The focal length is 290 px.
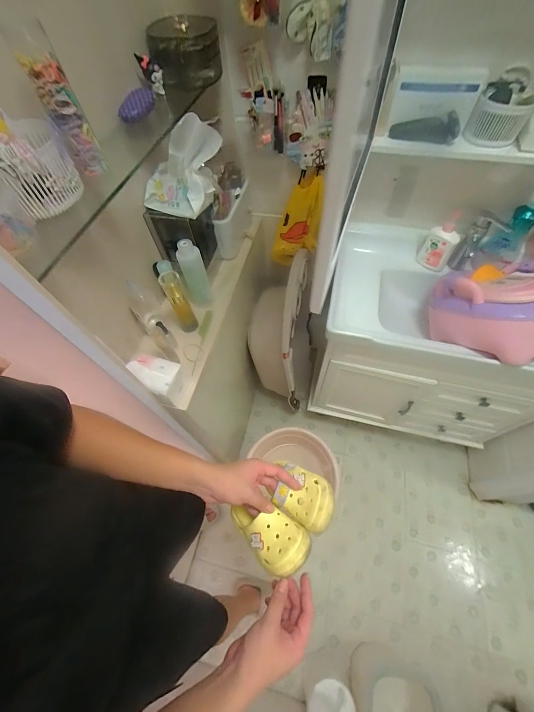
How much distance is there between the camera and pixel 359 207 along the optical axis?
38.00 inches

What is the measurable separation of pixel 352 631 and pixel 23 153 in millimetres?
1632

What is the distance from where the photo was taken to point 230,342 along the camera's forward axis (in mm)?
1362

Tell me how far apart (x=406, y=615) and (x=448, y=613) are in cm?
15.6

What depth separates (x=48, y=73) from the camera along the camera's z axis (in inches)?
14.53

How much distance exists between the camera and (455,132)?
26.67 inches

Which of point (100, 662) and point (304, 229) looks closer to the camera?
point (100, 662)

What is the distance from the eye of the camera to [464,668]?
1.019m

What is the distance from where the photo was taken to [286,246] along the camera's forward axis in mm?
1036

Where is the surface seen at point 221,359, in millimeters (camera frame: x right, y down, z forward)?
(-205, 16, 1295)

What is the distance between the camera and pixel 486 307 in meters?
0.732

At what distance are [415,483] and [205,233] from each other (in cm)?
139.8

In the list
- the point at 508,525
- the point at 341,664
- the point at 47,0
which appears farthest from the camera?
the point at 508,525

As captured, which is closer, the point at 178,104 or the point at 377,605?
the point at 178,104

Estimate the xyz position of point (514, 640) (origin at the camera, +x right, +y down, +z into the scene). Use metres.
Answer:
(0.906, 1.040, 1.045)

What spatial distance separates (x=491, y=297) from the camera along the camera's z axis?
0.731 m

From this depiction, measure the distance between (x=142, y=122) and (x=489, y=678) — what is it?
195.1cm

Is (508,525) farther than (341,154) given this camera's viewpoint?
Yes

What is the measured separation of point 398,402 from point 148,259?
3.285ft

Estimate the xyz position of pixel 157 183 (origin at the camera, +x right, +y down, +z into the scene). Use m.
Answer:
(-0.272, -0.426, 0.707)

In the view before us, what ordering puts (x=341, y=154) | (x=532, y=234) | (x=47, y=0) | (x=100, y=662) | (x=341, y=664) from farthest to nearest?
(x=341, y=664)
(x=532, y=234)
(x=47, y=0)
(x=100, y=662)
(x=341, y=154)

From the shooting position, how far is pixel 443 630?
105.9 centimetres

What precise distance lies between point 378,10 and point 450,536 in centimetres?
171.1
